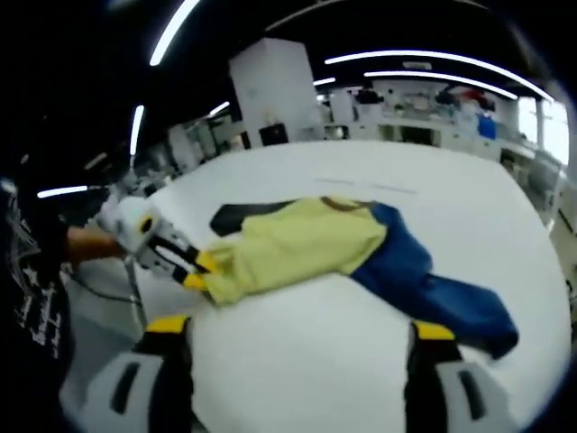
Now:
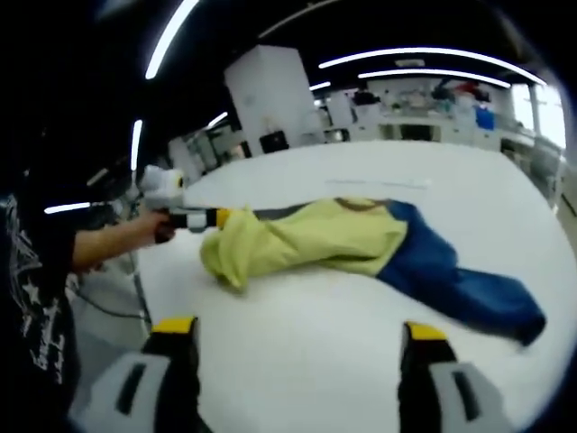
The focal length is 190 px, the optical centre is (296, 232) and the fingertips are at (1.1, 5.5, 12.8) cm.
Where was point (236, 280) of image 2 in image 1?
[225, 276]
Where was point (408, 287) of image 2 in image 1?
[380, 290]
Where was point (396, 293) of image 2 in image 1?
[370, 296]
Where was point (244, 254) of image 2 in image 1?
[232, 249]
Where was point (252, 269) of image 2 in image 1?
[239, 264]
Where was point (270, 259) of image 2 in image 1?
[256, 255]
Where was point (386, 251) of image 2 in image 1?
[363, 253]
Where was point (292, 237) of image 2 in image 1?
[277, 234]
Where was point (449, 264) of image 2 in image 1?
[422, 270]
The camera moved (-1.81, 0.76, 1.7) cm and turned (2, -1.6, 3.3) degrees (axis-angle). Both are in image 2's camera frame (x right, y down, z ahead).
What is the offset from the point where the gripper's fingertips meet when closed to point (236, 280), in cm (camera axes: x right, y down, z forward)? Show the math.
Same point in image 1: (225, 276)
Lens distortion: small
With the camera's turn undone = (225, 276) rotated by (-2, 1.6, -3.3) degrees = (233, 286)
Disparity in y = 286 - 280 = 6 px, too small to triangulate
Depth ≈ 27.3 cm
Right of the camera ≈ -9.0 cm
Down from the camera ≈ 7.2 cm
From the fingertips = (right, down, depth) - fingertips = (-9.0, 7.2, 27.3) - (1.1, 5.5, 12.8) = (-10.1, 1.7, 14.5) cm
Between the fingers? no
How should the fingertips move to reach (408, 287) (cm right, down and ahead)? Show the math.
Same point in image 1: (380, 290)
Lens distortion: too large to triangulate
Depth ≈ 19.2 cm
Right of the camera ≈ 13.5 cm
Down from the camera ≈ 6.5 cm
From the fingertips = (right, down, depth) - fingertips = (13.5, 6.5, 19.2) - (1.1, 5.5, 12.8) = (12.4, 1.0, 6.4) cm
Between the fingers? no
